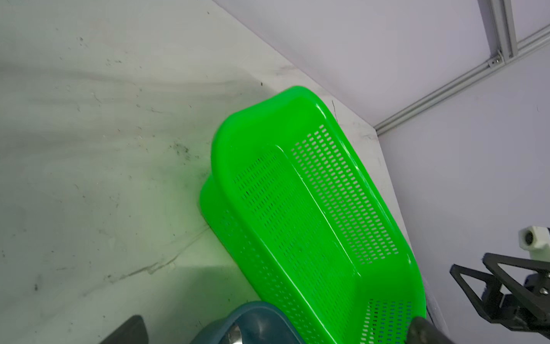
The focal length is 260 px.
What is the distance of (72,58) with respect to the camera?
26.4cm

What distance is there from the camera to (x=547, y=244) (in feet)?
1.193

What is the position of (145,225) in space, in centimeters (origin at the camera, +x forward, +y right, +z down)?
(24.7, -12.2, 4.8)

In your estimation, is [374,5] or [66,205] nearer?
[66,205]

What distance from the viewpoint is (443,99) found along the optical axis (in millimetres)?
816

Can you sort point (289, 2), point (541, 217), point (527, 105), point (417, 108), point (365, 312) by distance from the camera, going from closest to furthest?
point (365, 312) < point (289, 2) < point (541, 217) < point (527, 105) < point (417, 108)

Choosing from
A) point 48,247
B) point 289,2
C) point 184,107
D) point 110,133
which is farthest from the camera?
point 289,2

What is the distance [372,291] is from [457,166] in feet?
1.727

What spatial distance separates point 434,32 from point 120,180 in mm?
734

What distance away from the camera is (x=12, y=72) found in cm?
22.3

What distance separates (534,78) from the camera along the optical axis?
0.683m

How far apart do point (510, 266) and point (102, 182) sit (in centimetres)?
48.0

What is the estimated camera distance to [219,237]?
0.954 ft

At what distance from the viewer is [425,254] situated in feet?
2.498

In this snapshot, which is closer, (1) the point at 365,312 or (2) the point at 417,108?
(1) the point at 365,312

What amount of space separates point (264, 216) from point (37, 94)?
25.8 cm

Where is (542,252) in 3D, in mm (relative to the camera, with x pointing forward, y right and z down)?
(368, 394, 110)

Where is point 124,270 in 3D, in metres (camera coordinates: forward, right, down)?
(0.221, -0.128, 0.078)

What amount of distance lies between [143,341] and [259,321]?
169 millimetres

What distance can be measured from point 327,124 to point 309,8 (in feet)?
0.907

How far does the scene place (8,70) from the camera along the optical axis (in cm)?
22.2

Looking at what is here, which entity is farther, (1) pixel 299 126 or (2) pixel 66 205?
(1) pixel 299 126

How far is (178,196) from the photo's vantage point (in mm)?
282
